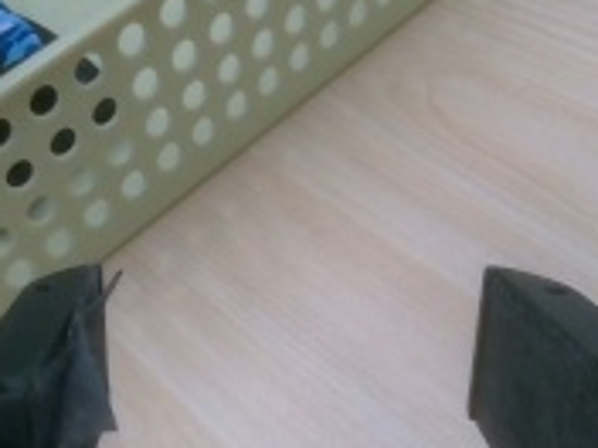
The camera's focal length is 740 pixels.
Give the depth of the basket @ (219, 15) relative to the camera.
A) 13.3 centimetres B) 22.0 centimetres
B)
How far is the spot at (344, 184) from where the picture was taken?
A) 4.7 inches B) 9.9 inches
B)
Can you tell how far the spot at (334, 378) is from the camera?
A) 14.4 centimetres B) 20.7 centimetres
B)
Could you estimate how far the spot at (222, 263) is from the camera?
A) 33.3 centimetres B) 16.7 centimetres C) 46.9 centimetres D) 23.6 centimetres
D)
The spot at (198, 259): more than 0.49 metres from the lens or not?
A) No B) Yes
A)
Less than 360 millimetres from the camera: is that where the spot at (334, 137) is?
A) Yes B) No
A)
